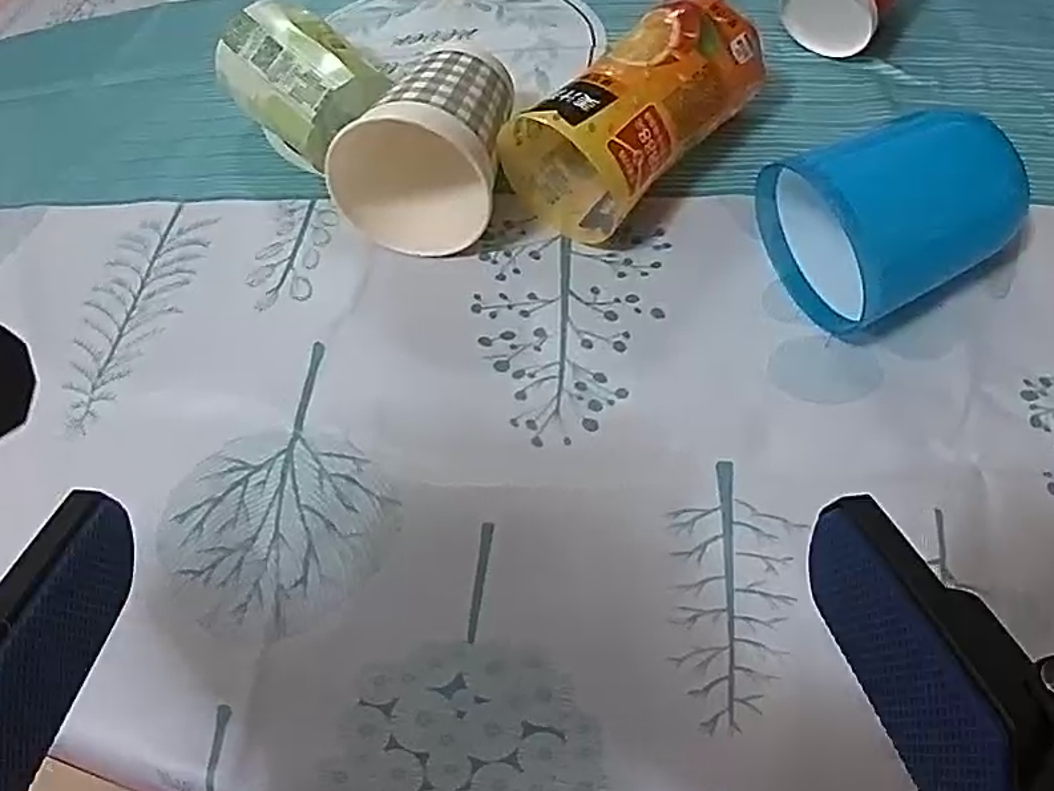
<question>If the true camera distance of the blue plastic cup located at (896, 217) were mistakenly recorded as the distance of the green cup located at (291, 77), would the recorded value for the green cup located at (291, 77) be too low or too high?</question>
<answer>Too low.</answer>
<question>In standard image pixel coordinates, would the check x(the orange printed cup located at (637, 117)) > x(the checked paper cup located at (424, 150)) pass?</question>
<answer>Yes.</answer>
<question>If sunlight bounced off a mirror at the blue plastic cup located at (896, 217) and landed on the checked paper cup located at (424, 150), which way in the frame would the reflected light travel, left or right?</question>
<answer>Left.</answer>
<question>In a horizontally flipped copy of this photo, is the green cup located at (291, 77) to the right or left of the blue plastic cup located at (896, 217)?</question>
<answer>Right.</answer>
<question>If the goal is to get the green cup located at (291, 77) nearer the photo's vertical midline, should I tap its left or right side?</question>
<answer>Left.</answer>
